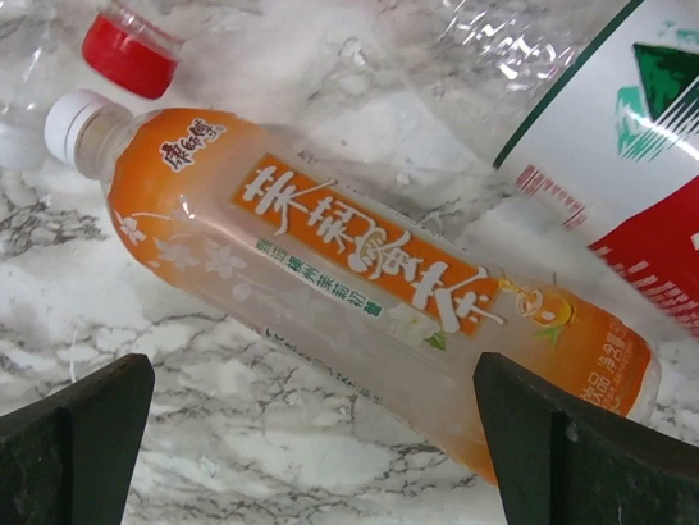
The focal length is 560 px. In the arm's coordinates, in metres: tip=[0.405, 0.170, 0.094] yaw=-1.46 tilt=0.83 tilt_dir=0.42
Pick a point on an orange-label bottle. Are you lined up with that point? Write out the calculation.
Orange-label bottle: pixel (351, 284)
Spot straight below the gripper: (330, 351)
Offset right in the picture ≈ 0.007 m
Offset up in the picture ≈ 0.020 m
Picture right, in the arm's axes = (cos(yaw), sin(yaw)) = (cos(-1.46), sin(-1.46)) = (0.111, -0.994)
Picture up, in the arm's axes = (-sin(yaw), cos(yaw)) = (0.994, 0.111)
Move = offset right * picture right + offset up * picture up = 0.007 * (0.111, -0.994) + 0.020 * (0.994, 0.111) = (0.021, -0.005) m
Target = tip + move = (0.405, 0.170) + (0.021, -0.005) = (0.426, 0.165) m
Length of the move = sqrt(0.021^2 + (-0.005)^2) = 0.022 m
Lined up (within 0.02 m)? 0.022 >= 0.02, so no
